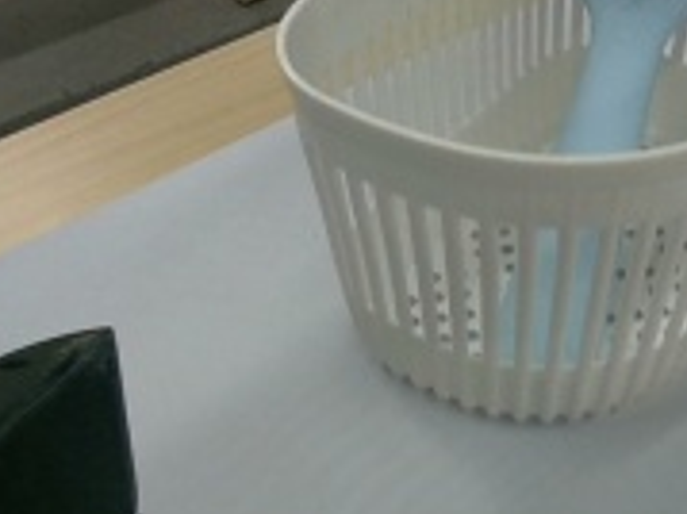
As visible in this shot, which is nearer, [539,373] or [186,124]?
[539,373]

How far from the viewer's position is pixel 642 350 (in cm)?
20.0

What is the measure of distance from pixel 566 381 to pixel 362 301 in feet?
0.192

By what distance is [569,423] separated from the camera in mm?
230

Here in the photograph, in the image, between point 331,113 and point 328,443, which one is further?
point 328,443

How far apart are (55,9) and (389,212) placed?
5.942 ft

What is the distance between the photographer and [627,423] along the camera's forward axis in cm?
22.8

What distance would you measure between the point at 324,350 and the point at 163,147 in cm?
15.0

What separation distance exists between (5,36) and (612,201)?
181.2 centimetres

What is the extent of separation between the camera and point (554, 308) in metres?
0.184

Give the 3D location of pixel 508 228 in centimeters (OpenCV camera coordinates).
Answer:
(3.5, -0.6, 17.4)

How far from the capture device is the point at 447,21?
25.0cm

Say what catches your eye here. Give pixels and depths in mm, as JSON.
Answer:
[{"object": "basket", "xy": [577, 220], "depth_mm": 163}]

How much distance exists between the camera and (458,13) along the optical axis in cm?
25.2

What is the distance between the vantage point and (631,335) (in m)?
0.194

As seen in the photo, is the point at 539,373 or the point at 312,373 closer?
the point at 539,373

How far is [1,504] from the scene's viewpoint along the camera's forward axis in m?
0.071

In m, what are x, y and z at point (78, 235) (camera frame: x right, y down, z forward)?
(-0.090, -0.007, 0.305)
